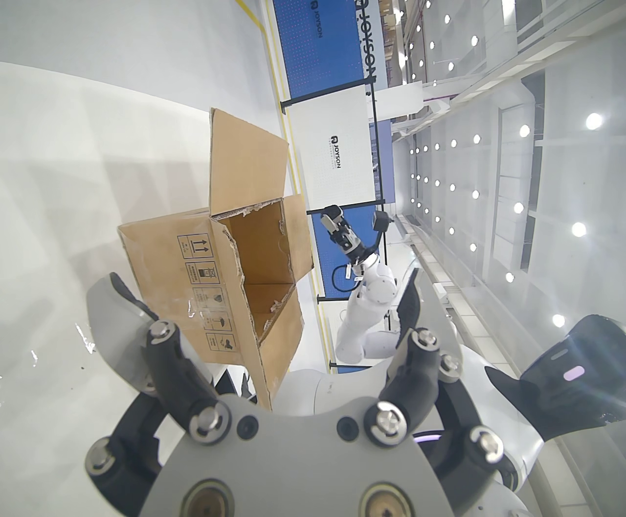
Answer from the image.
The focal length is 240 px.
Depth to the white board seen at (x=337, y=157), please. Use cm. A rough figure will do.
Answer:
298
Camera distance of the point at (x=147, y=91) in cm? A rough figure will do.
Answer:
111
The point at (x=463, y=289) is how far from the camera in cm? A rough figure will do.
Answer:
614
